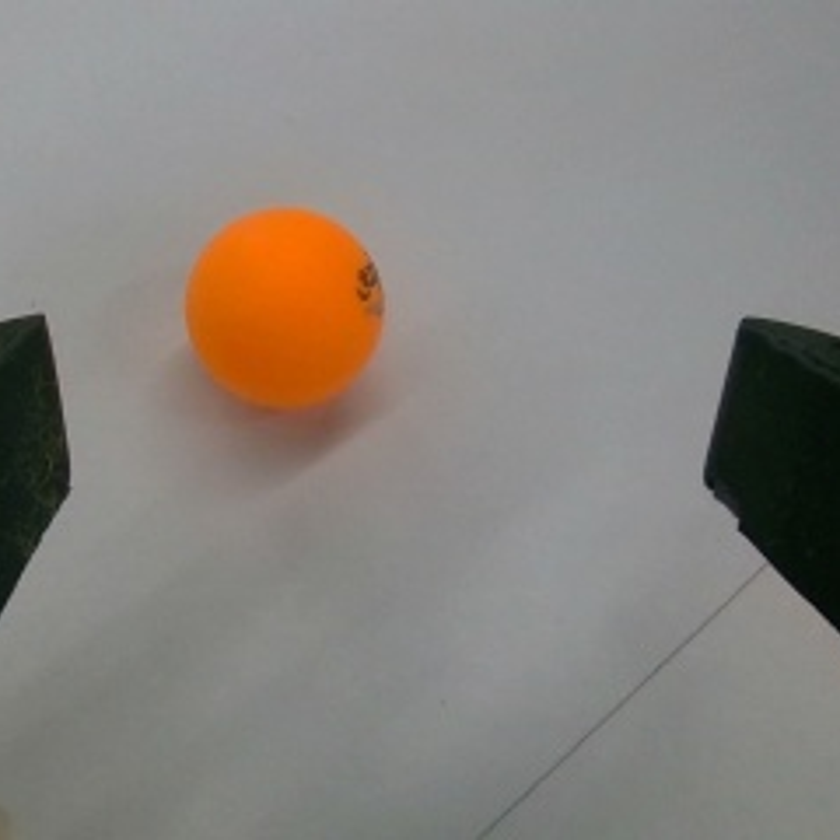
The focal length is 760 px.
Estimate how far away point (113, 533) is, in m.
0.15
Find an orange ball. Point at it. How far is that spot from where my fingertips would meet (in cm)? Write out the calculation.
Where the fingertips would meet: pixel (372, 387), depth ≈ 10.8 cm
Orange ball: pixel (285, 299), depth ≈ 13.8 cm
Ahead = object depth - fingertip depth = 13.8 - 10.8 = 3.0 cm
Right of the fingertips ≈ -1.4 cm
Down from the fingertips ≈ -1.7 cm
Total distance = √(ahead² + right² + down²) = √(3.0² + (-1.4)² + (-1.7)²) = 3.7 cm
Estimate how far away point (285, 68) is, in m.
0.22
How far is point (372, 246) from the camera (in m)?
0.19
